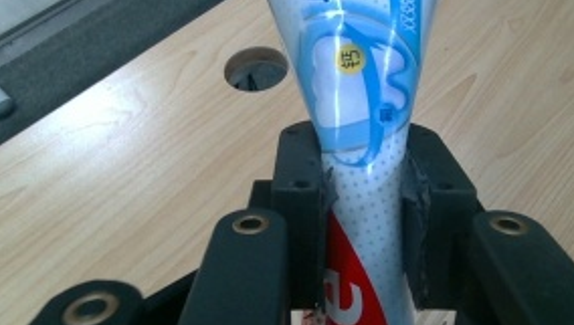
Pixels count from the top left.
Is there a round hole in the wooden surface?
Yes, there is a round hole in the wooden surface.
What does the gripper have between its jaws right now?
It is holding a shiny blue, white and red tube.
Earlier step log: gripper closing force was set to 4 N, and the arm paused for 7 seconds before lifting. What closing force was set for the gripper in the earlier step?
4 N
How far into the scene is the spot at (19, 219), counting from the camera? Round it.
28 cm
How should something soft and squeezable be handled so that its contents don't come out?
Grip it gently, without squeezing hard.
